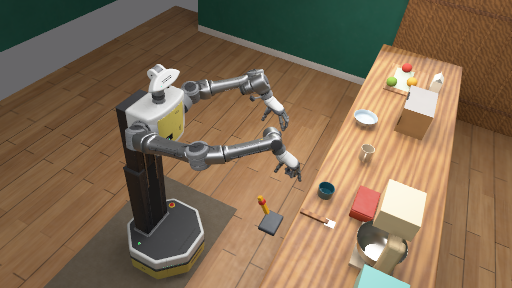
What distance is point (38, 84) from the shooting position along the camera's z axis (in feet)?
14.005

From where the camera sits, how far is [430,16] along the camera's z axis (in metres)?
4.011

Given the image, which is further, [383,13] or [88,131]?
[383,13]

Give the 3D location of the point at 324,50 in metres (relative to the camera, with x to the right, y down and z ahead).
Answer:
(0.905, -1.235, 4.887)

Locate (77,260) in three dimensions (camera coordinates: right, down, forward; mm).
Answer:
(-1323, 863, 2742)

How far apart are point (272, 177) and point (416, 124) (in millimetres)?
1407

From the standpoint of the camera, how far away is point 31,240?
283.7 centimetres

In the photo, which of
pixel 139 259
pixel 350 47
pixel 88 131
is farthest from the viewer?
pixel 350 47

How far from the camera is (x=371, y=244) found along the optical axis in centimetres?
200.3

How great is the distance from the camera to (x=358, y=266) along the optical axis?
6.253ft

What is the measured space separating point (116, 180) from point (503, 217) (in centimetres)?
360.2

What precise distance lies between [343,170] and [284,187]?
110.6cm

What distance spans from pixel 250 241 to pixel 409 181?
4.345 feet

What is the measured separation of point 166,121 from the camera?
1.902 m

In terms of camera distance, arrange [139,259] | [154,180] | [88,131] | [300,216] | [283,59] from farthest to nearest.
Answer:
1. [283,59]
2. [88,131]
3. [139,259]
4. [154,180]
5. [300,216]

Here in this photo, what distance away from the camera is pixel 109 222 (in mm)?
3005

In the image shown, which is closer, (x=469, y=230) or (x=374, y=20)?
(x=469, y=230)

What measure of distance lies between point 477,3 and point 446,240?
7.901ft

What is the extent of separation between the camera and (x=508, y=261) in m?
3.116

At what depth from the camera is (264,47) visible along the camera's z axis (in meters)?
5.269

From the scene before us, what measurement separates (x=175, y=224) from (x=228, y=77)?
2.491 meters

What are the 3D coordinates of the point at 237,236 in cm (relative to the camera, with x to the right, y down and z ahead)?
(-15.2, 76.0, 303.9)

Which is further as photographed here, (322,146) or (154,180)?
(322,146)
